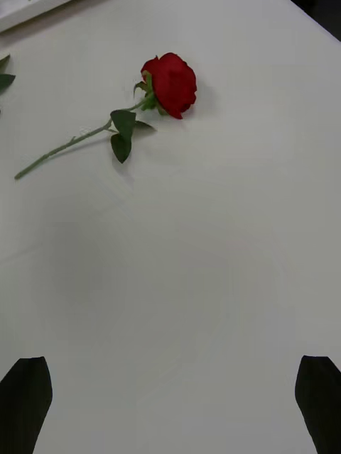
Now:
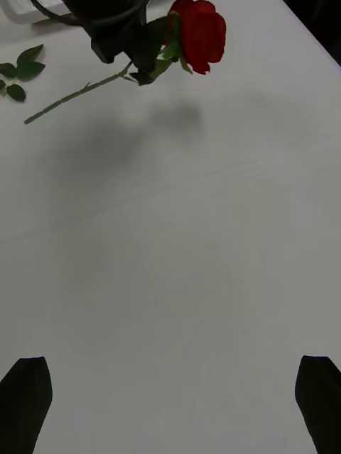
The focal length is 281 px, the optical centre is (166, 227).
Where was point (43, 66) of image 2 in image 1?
[13, 77]
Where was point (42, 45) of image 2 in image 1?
[9, 56]
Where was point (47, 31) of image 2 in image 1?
[12, 41]
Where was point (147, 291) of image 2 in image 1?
[151, 292]
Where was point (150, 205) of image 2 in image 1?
[142, 203]
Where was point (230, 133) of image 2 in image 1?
[214, 115]
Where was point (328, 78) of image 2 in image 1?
[309, 40]
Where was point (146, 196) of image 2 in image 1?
[137, 195]
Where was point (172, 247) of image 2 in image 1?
[171, 243]
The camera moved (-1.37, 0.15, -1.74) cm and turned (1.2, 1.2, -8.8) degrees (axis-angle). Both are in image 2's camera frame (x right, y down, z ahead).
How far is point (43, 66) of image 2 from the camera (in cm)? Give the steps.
Same point in image 1: (13, 77)
Lens distortion: too large to triangulate
Depth ≈ 53.5 cm
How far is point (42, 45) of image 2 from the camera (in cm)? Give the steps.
Same point in image 1: (9, 56)
Lens distortion: too large to triangulate
Depth ≈ 55.8 cm
